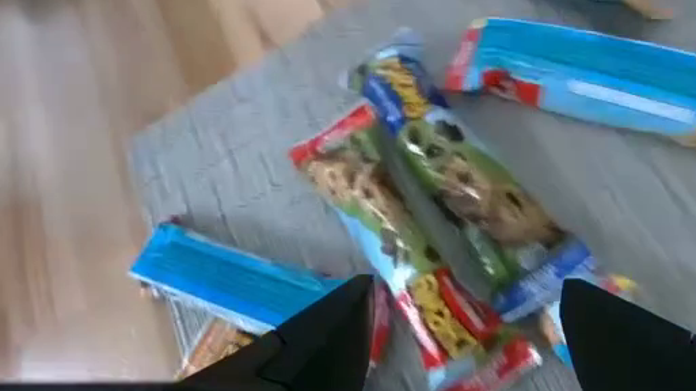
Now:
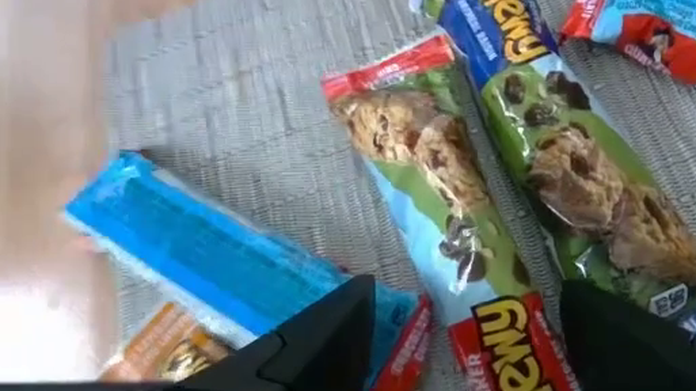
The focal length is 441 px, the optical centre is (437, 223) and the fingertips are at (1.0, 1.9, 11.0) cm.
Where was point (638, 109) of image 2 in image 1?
[506, 130]
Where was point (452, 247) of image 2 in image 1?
[387, 248]
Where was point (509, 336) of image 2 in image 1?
[429, 297]
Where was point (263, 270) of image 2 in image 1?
[274, 285]
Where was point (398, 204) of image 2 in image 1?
[353, 226]
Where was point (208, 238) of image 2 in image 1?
[232, 271]
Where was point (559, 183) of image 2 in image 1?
[453, 193]
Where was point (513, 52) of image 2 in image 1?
[411, 111]
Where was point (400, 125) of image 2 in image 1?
[347, 173]
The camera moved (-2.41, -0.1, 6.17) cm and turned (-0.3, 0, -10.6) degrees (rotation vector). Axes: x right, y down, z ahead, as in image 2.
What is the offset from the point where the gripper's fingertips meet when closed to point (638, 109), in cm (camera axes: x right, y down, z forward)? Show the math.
Match in image 1: (506, 130)
Lens distortion: small
Corrected for the turn = (506, 130) rotated by (0.3, 0, 10.6) degrees = (522, 142)
Shift in x = 522 - 638 = -116 px
Pixels from centre = 522 - 437 = 85 px
Depth = (focal length * move right - pixels from centre * move ahead) / shift = (441 * (-2.41) - 85 * 6.17) / (-116) = (-1062.81 - 524.45) / (-116) = -1587.26 / (-116) = 13.7 cm
Right of the camera = (x - centre x) * depth / focal length = (638 - 437) * 13.7 / 441 = 6.2 cm
Down from the camera = (y - centre y) * depth / focal length = (109 - 223) * 13.7 / 441 = -3.5 cm
Offset = (right, down, depth) - fingertips = (6.2, -3.5, 13.7) - (1.0, 1.9, 11.0) = (5.2, -5.4, 2.7) cm
Between the fingers? no
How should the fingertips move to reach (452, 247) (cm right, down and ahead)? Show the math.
Match in image 1: (387, 248)
Lens distortion: small
Corrected for the turn = (387, 248) rotated by (0.3, 0, 10.6) degrees = (383, 236)
Shift in x = 383 - 452 = -69 px
Pixels from centre = 383 - 437 = -54 px
Depth = (focal length * move right - pixels from centre * move ahead) / shift = (441 * (-2.41) - (-54) * 6.17) / (-69) = (-1062.81 - (-333.18)) / (-69) = -729.63 / (-69) = 10.6 cm
Right of the camera = (x - centre x) * depth / focal length = (452 - 437) * 10.6 / 441 = 0.4 cm
Down from the camera = (y - centre y) * depth / focal length = (247 - 223) * 10.6 / 441 = 0.6 cm
Offset = (right, down, depth) - fingertips = (0.4, 0.6, 10.6) - (1.0, 1.9, 11.0) = (-0.6, -1.3, -0.4) cm
Between the fingers? maybe
